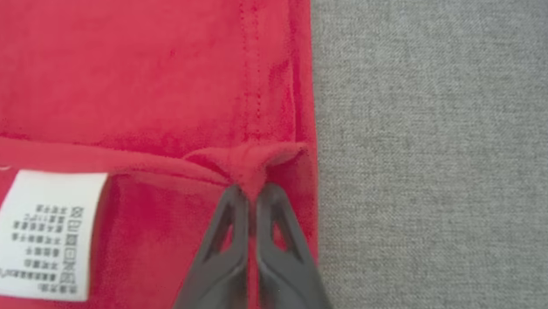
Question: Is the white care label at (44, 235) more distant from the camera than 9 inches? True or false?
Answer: False.

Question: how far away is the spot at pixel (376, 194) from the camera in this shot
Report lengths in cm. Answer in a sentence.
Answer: Seen from the camera, the spot at pixel (376, 194) lies at a depth of 13.4 centimetres.

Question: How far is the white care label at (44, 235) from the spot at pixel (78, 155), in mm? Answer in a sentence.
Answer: In the real scene, the white care label at (44, 235) and the spot at pixel (78, 155) are separated by 30 millimetres, point to point.

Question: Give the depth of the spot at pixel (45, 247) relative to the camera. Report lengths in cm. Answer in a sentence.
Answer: In camera coordinates, the spot at pixel (45, 247) has a depth of 10.1 centimetres.

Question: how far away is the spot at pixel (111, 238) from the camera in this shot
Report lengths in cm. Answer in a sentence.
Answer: The spot at pixel (111, 238) lies at roughly 12.1 centimetres from the camera.

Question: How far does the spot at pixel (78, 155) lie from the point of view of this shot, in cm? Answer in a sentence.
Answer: Looking through the camera, the spot at pixel (78, 155) is about 12.4 centimetres away.

